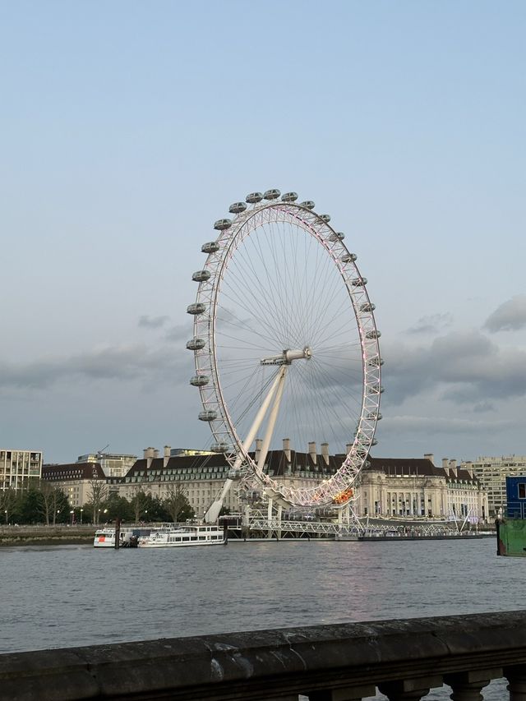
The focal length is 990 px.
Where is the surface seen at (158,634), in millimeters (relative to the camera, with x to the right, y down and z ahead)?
(-2638, 7158, 24969)

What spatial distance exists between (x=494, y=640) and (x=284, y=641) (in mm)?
998

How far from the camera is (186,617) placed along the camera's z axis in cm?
2914

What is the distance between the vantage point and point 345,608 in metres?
30.6

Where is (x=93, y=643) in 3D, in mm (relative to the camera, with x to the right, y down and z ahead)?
(-4066, 7010, 23766)

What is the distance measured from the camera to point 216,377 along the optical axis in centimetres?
7244

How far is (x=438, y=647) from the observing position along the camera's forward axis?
3754 millimetres

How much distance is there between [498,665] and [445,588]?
37.0 metres

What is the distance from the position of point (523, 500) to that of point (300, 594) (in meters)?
15.3

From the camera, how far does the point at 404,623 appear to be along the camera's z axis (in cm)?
386

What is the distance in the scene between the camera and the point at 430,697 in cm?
1500

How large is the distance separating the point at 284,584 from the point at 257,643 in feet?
130

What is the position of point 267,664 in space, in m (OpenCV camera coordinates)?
(0.02, 1.05, 3.32)

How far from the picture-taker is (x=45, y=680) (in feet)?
9.49

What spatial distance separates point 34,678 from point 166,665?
0.42 m

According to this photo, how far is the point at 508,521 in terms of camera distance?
4834 centimetres

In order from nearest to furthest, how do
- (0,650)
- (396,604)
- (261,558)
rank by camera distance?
(0,650), (396,604), (261,558)

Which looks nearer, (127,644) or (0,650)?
(127,644)

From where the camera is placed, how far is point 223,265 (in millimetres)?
71938

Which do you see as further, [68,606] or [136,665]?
[68,606]

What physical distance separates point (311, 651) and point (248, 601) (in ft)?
105

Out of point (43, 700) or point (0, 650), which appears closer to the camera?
point (43, 700)

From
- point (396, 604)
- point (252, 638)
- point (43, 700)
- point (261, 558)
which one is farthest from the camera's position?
point (261, 558)
